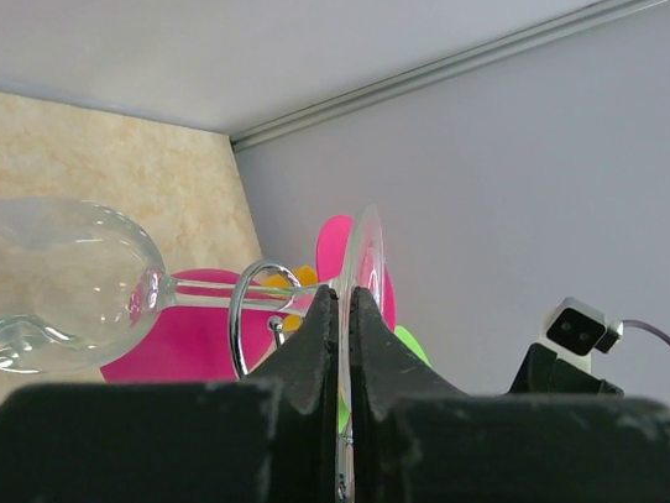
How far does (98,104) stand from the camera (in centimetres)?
58.7

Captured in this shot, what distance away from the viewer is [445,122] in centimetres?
84.9

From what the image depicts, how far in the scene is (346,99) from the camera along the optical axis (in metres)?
0.875

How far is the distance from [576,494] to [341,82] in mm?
835

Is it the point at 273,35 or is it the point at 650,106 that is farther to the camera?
the point at 650,106

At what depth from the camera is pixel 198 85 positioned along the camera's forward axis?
0.645m

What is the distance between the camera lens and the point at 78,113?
0.560m

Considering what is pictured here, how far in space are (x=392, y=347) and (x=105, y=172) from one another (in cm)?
57.4

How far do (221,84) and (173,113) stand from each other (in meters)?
0.103

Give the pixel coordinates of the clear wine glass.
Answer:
(55, 297)

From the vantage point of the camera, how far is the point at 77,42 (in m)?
0.453

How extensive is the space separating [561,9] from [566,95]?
0.135m

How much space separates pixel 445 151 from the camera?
2.802 feet

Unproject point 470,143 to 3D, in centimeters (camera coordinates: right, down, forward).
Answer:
(23.9, -19.0, 84.0)

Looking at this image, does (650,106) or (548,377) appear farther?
(650,106)

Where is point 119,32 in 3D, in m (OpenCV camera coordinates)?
(-0.206, -0.209, 0.456)

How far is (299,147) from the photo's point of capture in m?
0.930
